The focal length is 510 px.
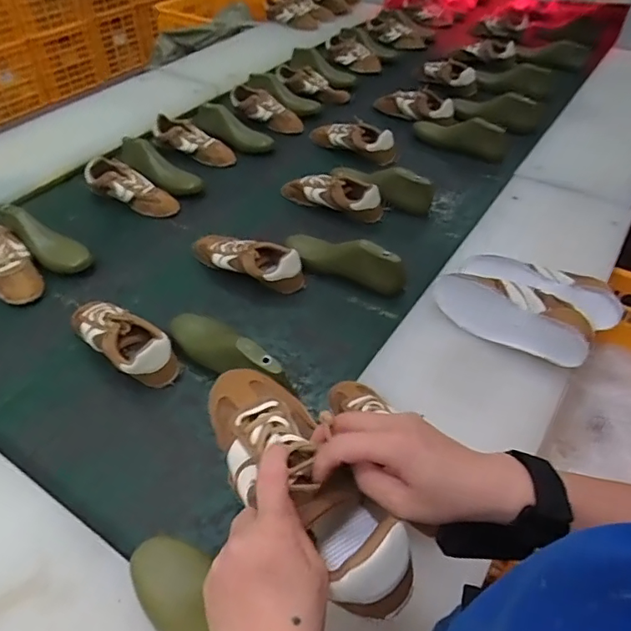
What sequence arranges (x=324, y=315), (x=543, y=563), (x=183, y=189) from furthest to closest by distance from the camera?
1. (x=183, y=189)
2. (x=324, y=315)
3. (x=543, y=563)

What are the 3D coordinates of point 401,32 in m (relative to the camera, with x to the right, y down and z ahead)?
(0.318, -1.053, 1.904)

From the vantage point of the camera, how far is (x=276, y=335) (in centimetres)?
82.6

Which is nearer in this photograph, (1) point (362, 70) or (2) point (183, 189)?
(2) point (183, 189)

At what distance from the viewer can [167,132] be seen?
122.0cm

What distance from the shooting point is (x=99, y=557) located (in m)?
0.539

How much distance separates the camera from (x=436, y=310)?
77.8 centimetres

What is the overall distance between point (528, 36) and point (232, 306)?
181.4cm

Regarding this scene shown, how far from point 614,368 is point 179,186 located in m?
1.004

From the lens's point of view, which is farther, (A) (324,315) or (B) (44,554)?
(A) (324,315)

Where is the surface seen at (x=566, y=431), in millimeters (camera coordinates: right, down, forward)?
(453, 209, 925)

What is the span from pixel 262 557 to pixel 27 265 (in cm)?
80.5

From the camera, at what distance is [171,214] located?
3.428 ft

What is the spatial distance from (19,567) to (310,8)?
1.914 metres

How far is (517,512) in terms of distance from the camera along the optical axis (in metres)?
0.330

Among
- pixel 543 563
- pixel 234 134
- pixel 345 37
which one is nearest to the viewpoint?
pixel 543 563

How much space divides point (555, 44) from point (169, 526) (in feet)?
6.240

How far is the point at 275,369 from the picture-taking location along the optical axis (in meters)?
0.696

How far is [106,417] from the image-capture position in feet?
2.341

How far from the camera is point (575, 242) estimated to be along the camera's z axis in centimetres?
105.1

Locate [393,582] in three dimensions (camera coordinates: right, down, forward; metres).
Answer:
(0.050, 0.172, 0.331)

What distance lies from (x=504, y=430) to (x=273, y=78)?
3.732 feet

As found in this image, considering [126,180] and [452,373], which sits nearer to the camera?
[452,373]
